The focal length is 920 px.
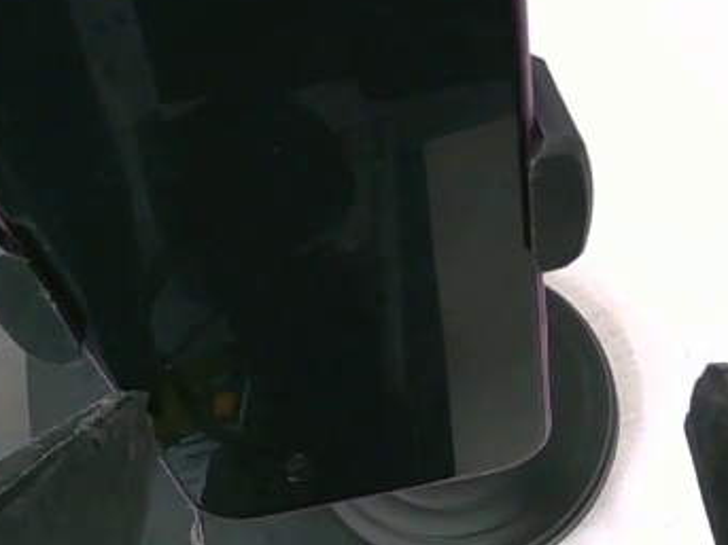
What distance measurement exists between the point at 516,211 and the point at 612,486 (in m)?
0.203

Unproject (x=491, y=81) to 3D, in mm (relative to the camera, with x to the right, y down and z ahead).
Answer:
(16, -23, 112)

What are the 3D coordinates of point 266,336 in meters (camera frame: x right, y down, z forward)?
(-0.014, 0.010, 0.139)

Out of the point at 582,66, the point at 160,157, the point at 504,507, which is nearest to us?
the point at 160,157

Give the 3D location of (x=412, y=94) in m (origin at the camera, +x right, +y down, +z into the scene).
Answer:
(0.006, -0.022, 0.112)

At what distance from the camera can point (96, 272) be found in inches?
5.02

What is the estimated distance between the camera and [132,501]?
138 millimetres

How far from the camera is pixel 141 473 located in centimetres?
14.4

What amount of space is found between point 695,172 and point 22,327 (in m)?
0.278

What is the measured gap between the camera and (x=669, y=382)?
31.2 centimetres

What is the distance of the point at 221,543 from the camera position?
0.331m

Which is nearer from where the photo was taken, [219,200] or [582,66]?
[219,200]

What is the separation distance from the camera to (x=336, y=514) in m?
0.325

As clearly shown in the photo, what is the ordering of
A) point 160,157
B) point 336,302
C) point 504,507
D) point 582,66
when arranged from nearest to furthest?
point 160,157
point 336,302
point 504,507
point 582,66

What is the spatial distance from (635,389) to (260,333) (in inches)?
8.29

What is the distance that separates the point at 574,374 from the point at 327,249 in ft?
0.676

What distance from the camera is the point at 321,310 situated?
136mm

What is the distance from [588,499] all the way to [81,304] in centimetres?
21.2

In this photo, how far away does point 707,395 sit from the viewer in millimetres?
137

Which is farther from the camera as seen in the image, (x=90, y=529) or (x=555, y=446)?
(x=555, y=446)

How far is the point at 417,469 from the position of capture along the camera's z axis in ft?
0.557

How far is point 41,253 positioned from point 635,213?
0.264 m

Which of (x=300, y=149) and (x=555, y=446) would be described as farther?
(x=555, y=446)
